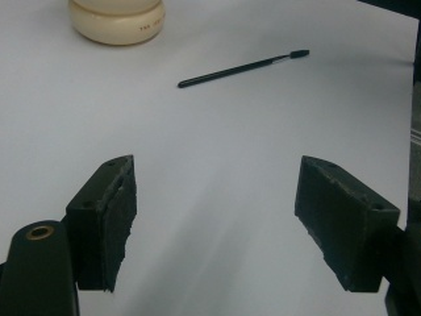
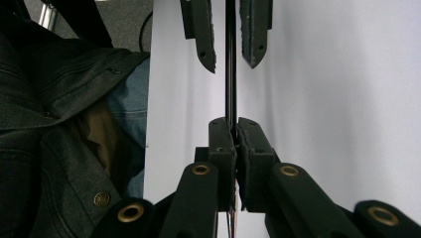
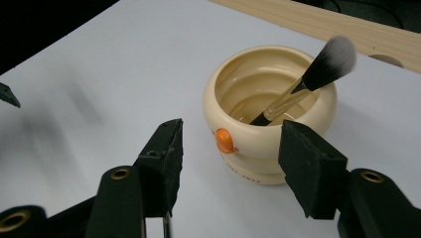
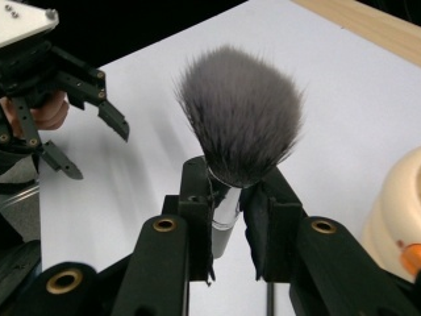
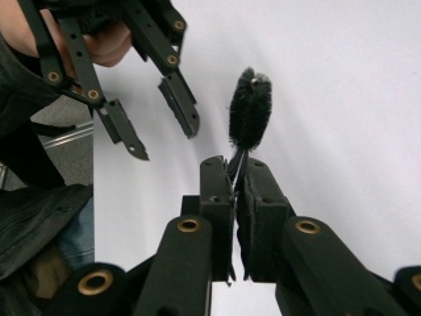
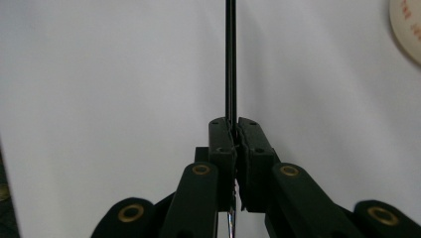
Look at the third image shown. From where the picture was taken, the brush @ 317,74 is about 14.1cm away.
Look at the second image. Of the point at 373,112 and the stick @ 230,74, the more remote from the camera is the point at 373,112.
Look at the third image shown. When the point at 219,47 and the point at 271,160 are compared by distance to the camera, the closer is the point at 271,160.
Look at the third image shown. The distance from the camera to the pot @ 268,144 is 14.5cm.
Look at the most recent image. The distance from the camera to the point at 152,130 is 14.8cm.
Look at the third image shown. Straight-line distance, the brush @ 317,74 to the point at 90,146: 29.7cm.
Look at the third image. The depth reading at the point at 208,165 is 24.3cm.
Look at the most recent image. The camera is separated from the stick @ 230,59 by 10.0cm.
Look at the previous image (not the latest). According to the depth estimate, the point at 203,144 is 28.1cm from the camera.
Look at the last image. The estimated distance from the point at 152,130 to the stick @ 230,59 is 7.7cm.
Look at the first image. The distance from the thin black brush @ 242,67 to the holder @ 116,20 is 13.3cm.
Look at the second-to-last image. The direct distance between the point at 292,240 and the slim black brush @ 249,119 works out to 3.5cm.
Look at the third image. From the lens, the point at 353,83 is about 25.9cm away.
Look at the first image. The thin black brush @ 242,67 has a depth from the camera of 29.7cm.
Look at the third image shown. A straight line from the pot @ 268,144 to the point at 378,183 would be 8.3cm long.
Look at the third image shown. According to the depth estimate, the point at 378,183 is 6.3cm from the camera.
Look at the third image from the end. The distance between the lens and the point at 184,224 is 7.0cm.
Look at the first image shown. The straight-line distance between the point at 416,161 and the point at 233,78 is 122.9cm.
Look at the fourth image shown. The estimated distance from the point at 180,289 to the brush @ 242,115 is 3.9cm.
